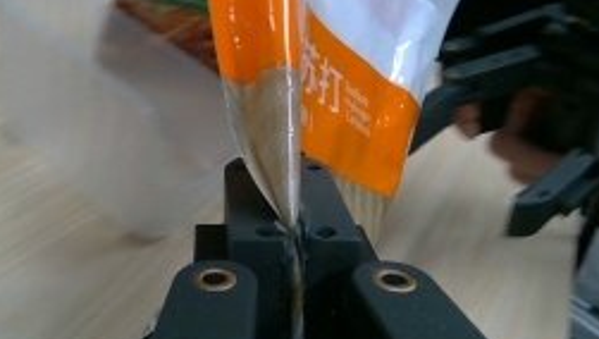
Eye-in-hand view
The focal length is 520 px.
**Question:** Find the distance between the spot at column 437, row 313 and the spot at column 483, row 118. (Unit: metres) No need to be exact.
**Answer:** 0.24 m

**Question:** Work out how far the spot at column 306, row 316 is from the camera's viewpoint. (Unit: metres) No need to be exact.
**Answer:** 0.08 m

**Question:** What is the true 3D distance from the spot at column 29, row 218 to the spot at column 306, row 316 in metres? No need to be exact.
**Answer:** 0.22 m

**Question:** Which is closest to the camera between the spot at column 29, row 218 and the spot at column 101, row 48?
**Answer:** The spot at column 29, row 218

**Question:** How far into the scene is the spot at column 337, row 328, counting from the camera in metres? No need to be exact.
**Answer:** 0.08 m

